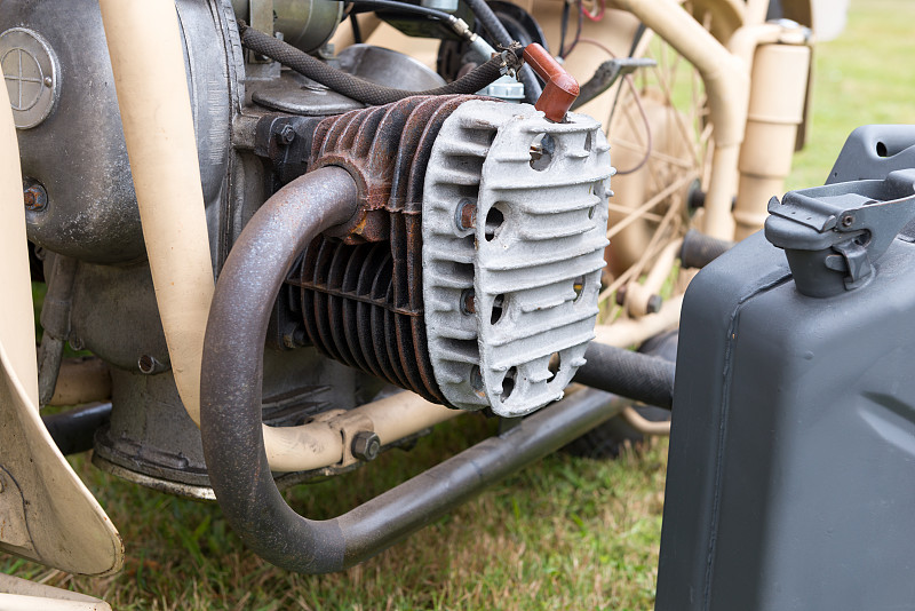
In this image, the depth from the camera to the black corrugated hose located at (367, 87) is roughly 0.974 meters.
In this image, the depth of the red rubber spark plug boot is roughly 0.851 meters.
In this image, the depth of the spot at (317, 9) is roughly 1.037 meters.
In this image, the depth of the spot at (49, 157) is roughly 0.884 meters.
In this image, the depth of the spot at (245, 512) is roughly 0.827 meters.
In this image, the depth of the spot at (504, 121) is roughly 0.837 meters.
